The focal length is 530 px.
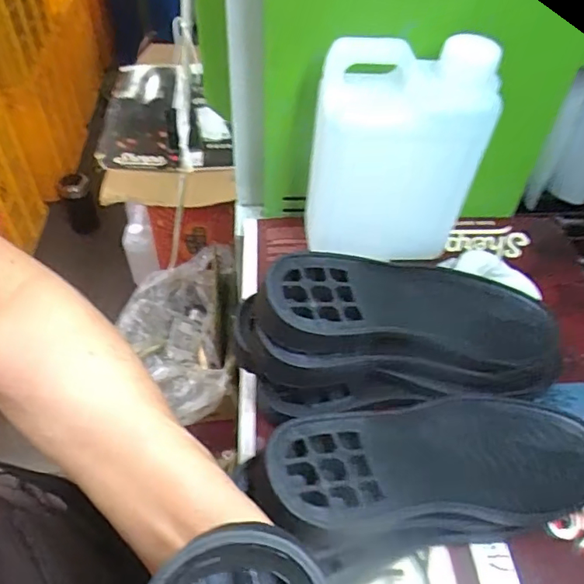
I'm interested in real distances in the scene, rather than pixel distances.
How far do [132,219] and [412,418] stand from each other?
128.2 centimetres

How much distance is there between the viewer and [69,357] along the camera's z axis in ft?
0.900

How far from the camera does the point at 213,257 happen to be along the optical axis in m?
1.244

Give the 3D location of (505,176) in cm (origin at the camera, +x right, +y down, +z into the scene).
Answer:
(25.2, -13.7, 63.1)

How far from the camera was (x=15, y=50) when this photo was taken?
1.504 metres

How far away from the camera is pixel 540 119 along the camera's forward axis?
556 millimetres

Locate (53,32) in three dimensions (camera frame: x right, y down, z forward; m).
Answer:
(-0.794, -0.866, 1.778)

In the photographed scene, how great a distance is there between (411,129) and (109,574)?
369 mm

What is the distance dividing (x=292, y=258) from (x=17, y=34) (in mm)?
1533

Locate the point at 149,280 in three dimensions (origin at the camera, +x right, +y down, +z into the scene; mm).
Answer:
(-330, -26, 1233)

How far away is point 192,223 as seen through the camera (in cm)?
128.6

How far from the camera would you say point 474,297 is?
422 mm

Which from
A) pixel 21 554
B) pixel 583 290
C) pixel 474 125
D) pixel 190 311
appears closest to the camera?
pixel 21 554

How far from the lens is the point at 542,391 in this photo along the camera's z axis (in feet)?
1.321

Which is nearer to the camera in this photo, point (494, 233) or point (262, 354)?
point (262, 354)

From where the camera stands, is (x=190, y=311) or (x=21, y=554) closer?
(x=21, y=554)

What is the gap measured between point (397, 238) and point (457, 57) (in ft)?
0.530

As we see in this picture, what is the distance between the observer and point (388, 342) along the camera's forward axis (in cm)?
35.4

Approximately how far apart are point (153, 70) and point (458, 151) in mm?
1386

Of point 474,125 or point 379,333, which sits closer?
point 379,333

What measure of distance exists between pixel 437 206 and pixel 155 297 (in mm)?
868

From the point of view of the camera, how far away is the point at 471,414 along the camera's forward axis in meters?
0.368

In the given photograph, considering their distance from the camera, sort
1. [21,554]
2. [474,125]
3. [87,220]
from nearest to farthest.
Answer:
1. [21,554]
2. [474,125]
3. [87,220]
